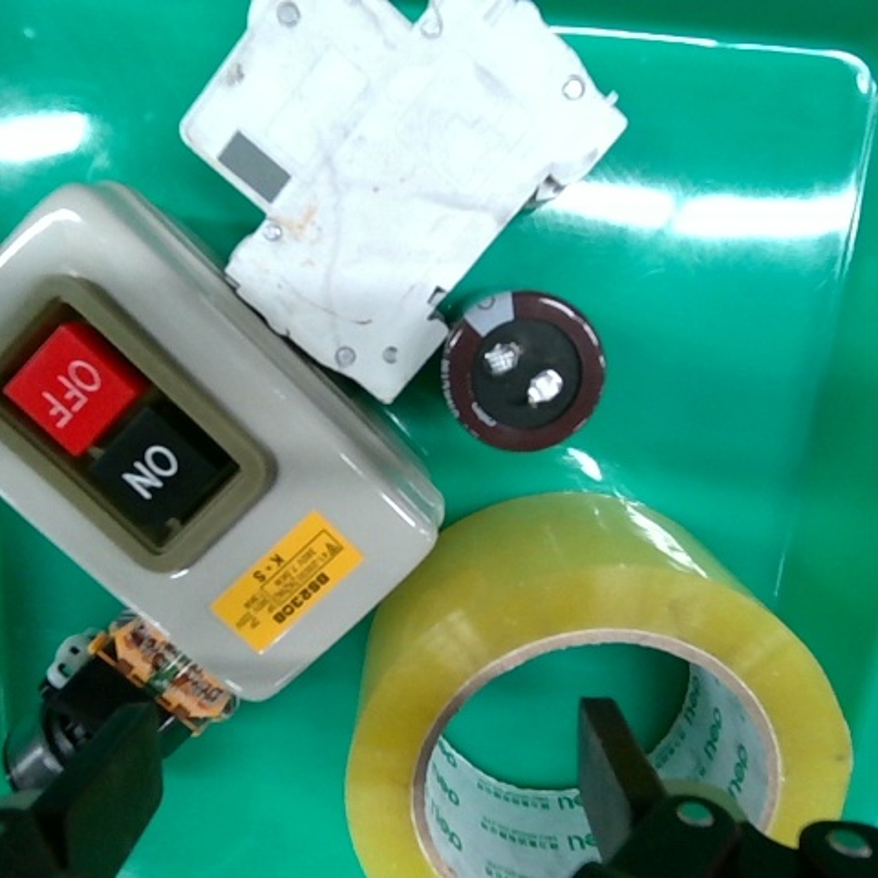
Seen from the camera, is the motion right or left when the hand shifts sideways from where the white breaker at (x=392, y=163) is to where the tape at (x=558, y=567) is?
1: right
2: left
1
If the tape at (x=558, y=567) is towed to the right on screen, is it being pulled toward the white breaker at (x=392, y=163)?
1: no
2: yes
1
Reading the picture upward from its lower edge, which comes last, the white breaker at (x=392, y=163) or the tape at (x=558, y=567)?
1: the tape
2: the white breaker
2
